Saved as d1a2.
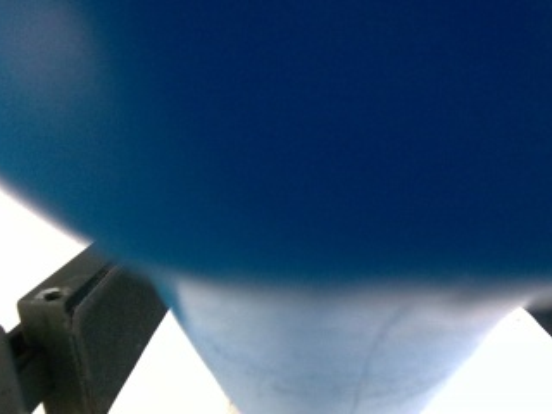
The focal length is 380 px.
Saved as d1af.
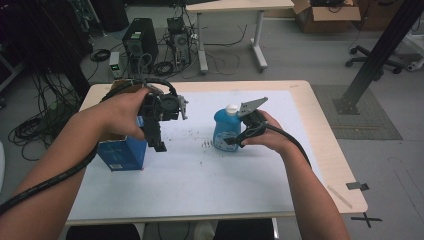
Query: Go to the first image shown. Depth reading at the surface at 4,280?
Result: around 18.6 centimeters
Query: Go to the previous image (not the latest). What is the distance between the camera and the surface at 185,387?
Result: around 15.1 centimeters
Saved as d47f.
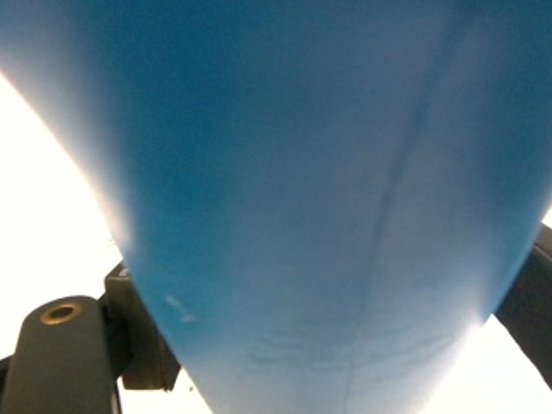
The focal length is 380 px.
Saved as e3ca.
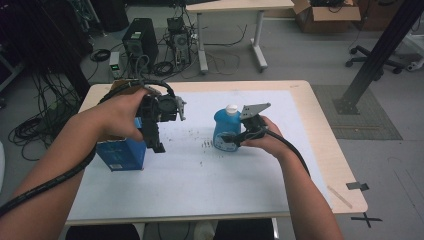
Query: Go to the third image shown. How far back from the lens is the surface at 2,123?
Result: around 25.7 centimeters
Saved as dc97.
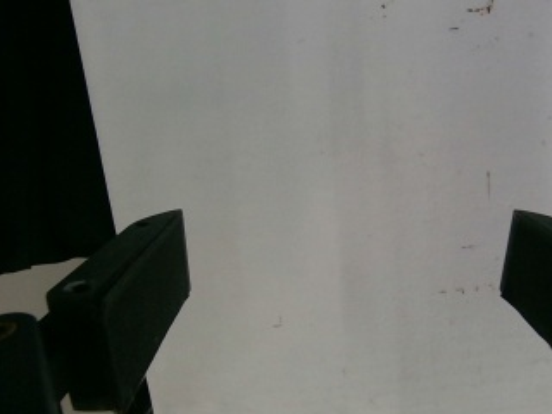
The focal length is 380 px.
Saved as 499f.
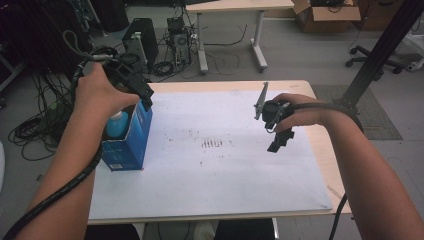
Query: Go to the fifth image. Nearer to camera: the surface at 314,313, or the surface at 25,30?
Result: the surface at 314,313
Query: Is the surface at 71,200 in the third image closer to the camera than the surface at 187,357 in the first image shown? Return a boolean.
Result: false
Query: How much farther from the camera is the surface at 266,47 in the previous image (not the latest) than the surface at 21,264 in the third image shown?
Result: 3.5 centimeters
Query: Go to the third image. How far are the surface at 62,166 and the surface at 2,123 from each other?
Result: around 6.8 centimeters
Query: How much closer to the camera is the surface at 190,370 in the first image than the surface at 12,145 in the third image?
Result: 8.7 centimeters
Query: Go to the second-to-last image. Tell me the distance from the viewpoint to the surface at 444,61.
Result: around 20.3 centimeters
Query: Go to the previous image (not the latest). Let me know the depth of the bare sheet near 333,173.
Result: around 22.4 centimeters
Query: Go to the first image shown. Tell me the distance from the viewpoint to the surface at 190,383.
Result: around 15.2 centimeters
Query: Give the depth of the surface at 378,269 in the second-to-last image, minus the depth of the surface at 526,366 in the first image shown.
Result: 8.5 centimeters
